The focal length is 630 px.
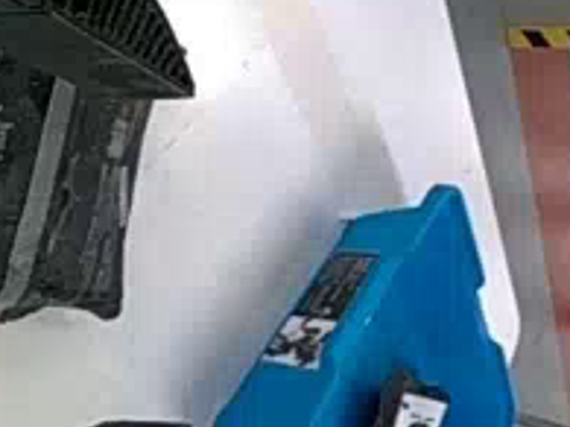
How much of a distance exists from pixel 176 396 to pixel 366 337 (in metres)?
0.193

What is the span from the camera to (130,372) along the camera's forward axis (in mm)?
324

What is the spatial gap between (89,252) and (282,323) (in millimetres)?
167

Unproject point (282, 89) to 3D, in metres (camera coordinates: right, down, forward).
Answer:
(0.000, -0.072, 0.384)

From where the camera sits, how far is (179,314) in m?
0.344

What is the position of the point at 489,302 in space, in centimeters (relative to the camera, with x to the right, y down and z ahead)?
(23.8, 10.4, 70.9)

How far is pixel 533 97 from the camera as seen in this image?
2.907m

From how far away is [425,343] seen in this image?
551 mm

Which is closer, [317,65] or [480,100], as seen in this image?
[317,65]

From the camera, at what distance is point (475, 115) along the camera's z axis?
2.427 m

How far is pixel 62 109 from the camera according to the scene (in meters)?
0.248

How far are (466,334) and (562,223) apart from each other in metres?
3.493

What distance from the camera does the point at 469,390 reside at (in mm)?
581

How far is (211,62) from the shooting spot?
34.4 centimetres

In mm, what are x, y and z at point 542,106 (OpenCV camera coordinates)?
(1280, -543, 3030)

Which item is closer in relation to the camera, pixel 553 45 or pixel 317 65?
pixel 317 65

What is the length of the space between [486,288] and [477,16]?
1877mm

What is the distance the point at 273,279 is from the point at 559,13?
7.704 ft

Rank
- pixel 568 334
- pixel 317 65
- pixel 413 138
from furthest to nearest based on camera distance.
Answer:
pixel 568 334 > pixel 413 138 > pixel 317 65

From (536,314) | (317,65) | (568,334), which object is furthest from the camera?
(568,334)

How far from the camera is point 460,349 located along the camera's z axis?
1.768 feet

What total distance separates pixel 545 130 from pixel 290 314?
305.1 centimetres

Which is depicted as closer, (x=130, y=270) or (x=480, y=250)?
(x=130, y=270)
